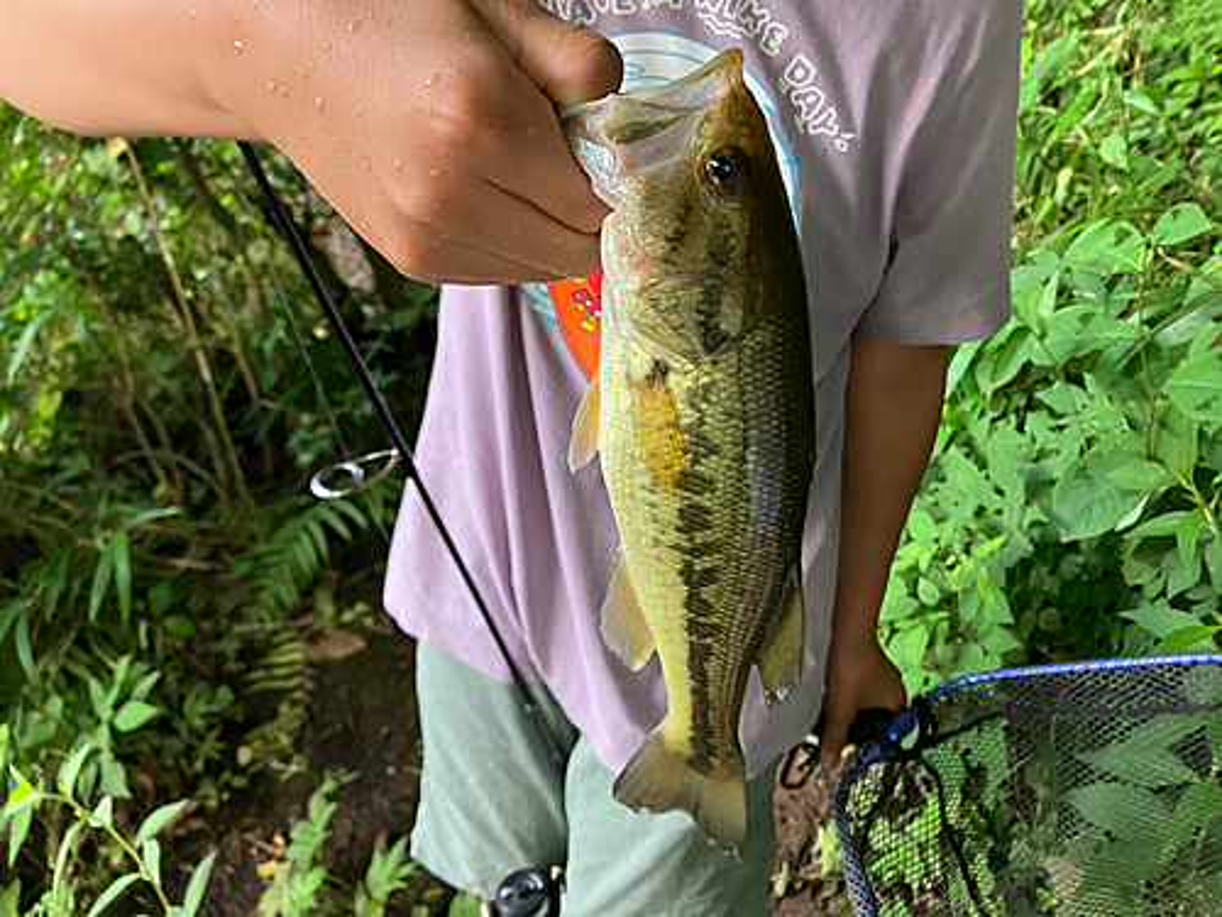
I'm curious how wide the fish is.
[A] 0.089 meters
[B] 0.058 meters
[C] 0.136 meters
[D] 0.038 meters
A
Need the fish's length.
[A] 0.417 meters
[B] 0.290 meters
B
